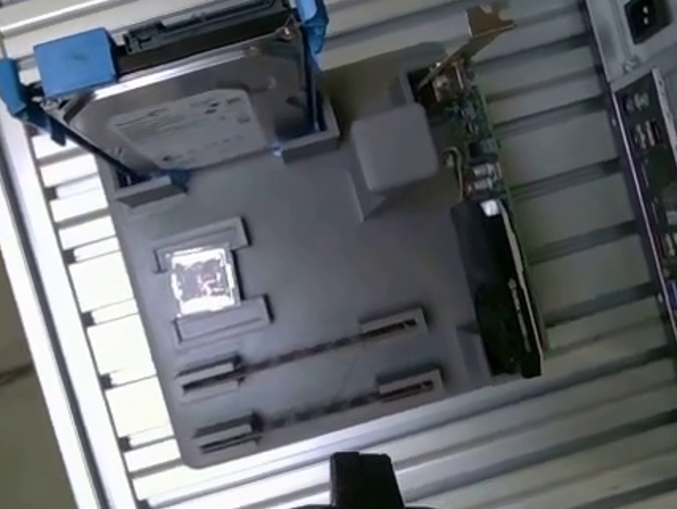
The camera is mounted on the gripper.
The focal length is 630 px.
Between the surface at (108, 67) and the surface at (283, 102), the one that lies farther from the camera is the surface at (283, 102).
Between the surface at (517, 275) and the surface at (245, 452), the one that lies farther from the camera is the surface at (245, 452).
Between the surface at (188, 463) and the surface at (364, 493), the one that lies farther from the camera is the surface at (188, 463).
